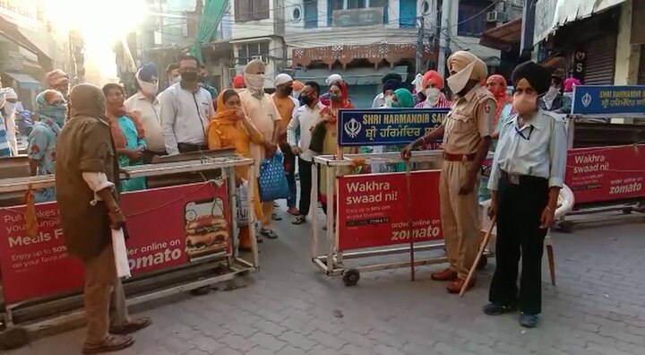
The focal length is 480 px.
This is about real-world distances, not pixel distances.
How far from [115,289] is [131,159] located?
4.35ft

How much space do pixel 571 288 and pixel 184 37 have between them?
3452cm

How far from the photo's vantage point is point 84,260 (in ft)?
9.80

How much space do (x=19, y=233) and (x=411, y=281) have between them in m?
3.06

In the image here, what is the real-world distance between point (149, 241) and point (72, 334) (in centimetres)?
81

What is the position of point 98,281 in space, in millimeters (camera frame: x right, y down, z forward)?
(-1384, 641, 2998)

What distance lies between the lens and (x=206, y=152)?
4.21 metres

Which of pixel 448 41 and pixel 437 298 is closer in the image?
pixel 437 298

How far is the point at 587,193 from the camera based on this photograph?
5.85 m

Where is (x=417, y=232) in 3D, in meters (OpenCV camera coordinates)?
(0.87, 0.50, 4.42)

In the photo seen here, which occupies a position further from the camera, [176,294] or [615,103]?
[615,103]

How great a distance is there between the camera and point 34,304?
339 cm

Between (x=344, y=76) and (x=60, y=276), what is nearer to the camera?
(x=60, y=276)

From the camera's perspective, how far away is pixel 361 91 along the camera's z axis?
24.8m

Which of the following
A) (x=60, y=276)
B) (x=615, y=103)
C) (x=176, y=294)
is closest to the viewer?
(x=60, y=276)

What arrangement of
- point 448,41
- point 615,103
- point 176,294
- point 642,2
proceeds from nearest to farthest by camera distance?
point 176,294, point 615,103, point 642,2, point 448,41

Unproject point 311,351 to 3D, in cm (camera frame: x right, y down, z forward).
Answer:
(-7, 113, 315)

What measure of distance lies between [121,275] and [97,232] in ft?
0.98

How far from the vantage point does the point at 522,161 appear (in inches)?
130

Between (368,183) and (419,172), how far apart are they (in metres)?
0.50

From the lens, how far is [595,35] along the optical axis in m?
9.60

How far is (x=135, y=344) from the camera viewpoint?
3232mm

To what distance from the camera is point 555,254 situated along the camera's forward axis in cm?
497
